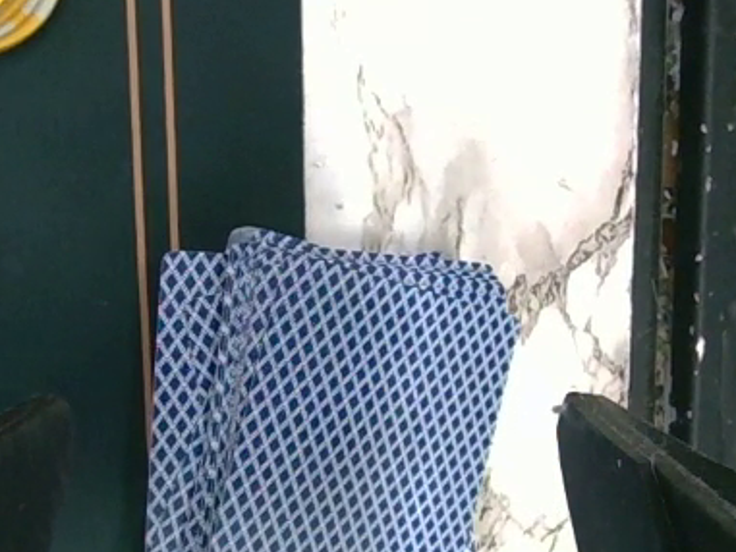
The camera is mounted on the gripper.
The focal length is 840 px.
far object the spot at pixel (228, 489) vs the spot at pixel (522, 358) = spot at pixel (522, 358)
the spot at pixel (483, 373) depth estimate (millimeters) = 201
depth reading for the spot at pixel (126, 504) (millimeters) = 188
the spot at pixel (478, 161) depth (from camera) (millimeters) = 215
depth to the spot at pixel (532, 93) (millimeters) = 219
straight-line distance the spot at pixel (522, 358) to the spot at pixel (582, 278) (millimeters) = 28
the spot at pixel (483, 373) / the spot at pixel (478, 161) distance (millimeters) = 55
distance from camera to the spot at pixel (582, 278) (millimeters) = 231
